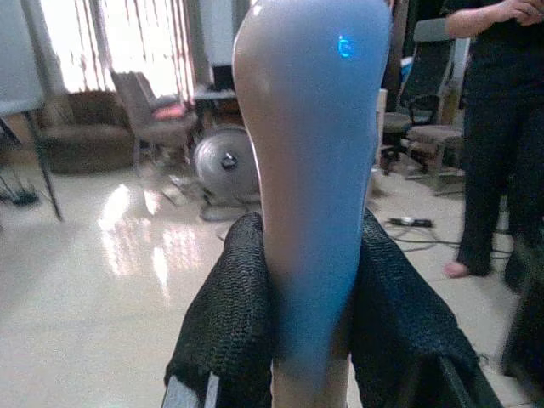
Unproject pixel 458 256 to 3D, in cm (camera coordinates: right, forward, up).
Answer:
(72.3, 137.7, -20.0)

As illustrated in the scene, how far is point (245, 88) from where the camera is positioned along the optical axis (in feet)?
0.20

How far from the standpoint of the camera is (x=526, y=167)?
1.04m

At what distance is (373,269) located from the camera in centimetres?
6.9

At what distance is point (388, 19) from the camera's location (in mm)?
63

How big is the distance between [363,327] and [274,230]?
0.090ft

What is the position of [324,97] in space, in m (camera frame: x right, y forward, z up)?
(0.008, 0.058, 0.018)

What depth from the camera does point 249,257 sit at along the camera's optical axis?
0.232ft

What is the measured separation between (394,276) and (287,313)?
0.074ft

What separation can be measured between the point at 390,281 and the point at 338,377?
0.03 meters

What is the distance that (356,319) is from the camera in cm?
7.4

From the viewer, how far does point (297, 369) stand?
0.259 ft

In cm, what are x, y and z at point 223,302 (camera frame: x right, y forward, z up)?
(-0.9, 6.2, -1.7)

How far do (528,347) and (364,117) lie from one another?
1.10 meters

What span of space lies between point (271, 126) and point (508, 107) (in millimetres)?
1230

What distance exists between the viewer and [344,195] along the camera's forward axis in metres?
0.06

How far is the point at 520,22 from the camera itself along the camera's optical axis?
95.1cm

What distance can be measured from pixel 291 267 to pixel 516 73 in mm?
1218
